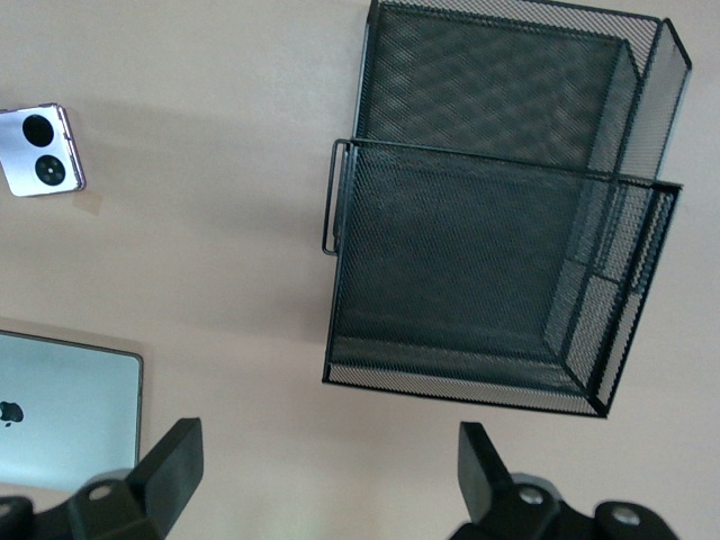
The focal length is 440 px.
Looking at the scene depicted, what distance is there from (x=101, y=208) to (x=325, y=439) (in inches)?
15.01

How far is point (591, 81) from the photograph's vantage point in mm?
439

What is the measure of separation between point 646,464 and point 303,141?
0.59 metres

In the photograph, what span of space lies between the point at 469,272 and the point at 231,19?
36.2 cm

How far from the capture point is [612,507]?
0.10 meters

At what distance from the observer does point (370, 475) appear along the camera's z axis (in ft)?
1.86

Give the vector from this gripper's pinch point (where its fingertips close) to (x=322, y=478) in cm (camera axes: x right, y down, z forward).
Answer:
(-4.3, 21.2, 40.6)

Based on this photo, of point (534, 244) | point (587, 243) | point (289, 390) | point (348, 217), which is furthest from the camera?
point (289, 390)

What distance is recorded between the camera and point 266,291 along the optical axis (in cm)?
50.3

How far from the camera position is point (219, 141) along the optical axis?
0.46 meters

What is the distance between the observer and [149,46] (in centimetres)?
43.7

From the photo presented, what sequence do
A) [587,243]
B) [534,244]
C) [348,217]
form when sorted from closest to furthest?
[348,217], [587,243], [534,244]

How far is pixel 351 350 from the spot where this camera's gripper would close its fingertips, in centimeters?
25.0

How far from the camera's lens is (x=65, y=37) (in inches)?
17.17

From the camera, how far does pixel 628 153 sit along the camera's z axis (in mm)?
386

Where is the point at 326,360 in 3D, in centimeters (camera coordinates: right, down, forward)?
(-3.1, 7.5, 37.0)

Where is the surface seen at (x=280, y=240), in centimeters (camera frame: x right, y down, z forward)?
(-9.2, -3.5, 48.7)

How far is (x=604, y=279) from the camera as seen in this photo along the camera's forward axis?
395 millimetres

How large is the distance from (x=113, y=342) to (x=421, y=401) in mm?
383

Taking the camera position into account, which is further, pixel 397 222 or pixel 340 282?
pixel 397 222

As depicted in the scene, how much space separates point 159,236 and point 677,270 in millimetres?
590

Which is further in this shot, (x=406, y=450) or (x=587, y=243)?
(x=406, y=450)

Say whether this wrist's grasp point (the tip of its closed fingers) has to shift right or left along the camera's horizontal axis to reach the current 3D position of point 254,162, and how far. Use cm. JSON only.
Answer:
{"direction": "left", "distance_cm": 10.5}

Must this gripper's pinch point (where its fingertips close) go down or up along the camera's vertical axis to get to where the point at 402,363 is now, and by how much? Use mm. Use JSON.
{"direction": "down", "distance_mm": 25}

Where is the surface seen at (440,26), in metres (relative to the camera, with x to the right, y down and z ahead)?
(0.077, -0.243, 0.427)

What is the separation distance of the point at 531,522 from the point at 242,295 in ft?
1.47

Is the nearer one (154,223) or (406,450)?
(154,223)
